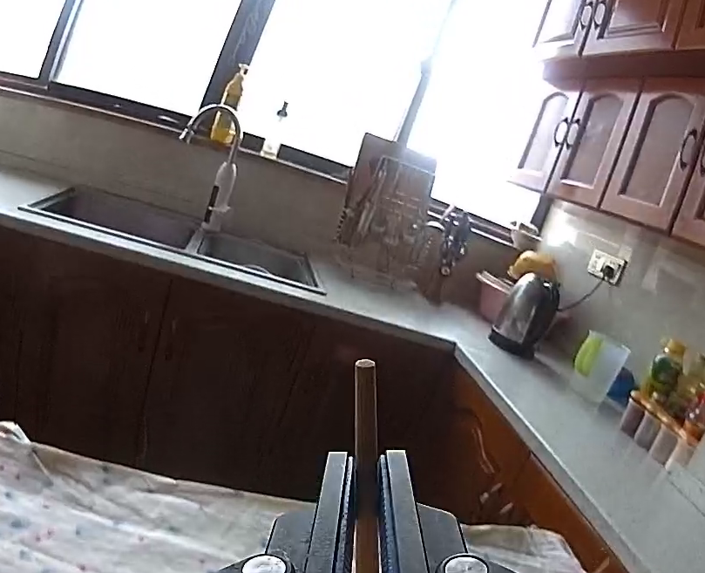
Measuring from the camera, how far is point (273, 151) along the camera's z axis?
5.689 feet

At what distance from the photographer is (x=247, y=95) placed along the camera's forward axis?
1.71 metres

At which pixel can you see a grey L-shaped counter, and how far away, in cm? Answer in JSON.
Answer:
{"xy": [561, 428], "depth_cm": 100.9}

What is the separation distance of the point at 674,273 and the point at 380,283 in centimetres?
90.6

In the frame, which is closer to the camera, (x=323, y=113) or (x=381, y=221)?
(x=381, y=221)

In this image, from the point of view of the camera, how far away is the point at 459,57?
1898mm

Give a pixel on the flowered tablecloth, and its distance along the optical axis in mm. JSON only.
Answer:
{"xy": [37, 542], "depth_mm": 386}

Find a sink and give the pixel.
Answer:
(178, 235)

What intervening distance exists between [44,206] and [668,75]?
5.412ft

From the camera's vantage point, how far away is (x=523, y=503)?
90.1 cm

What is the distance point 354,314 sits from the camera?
4.214 ft

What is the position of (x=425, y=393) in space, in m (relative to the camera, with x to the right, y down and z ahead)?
(0.190, 0.276, 1.368)

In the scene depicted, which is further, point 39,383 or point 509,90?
point 509,90

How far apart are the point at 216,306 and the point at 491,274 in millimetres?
1064

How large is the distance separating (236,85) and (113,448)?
1143mm

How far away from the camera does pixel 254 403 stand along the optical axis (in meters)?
1.31

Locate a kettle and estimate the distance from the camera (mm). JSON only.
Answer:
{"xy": [529, 315], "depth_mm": 1430}

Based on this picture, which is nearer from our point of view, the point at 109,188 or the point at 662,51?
the point at 662,51

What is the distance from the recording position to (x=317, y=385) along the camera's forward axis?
52.07 inches

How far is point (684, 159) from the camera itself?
3.506 ft

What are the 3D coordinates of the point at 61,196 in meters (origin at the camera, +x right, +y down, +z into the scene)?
(-0.818, -0.266, 1.349)
